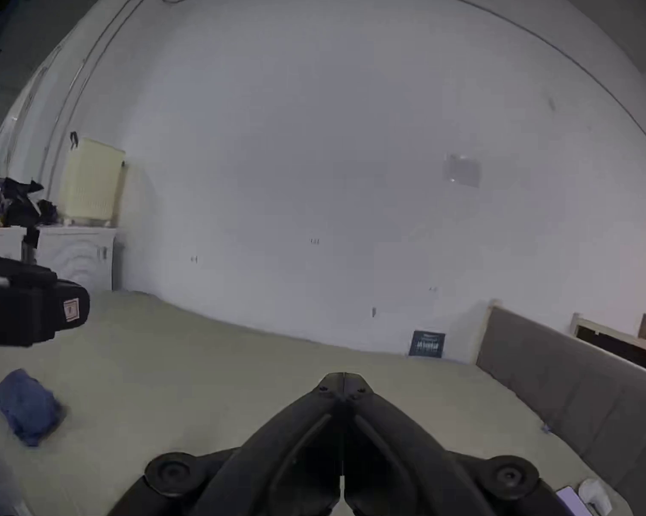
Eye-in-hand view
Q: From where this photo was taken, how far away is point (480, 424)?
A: 48.7 centimetres.
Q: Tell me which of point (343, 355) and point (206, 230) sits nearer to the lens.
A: Point (343, 355).
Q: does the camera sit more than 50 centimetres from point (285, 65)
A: Yes.
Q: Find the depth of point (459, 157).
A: 105.2 centimetres.
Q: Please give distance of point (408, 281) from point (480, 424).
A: 71.5 centimetres.
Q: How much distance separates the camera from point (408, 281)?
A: 109.3 centimetres.
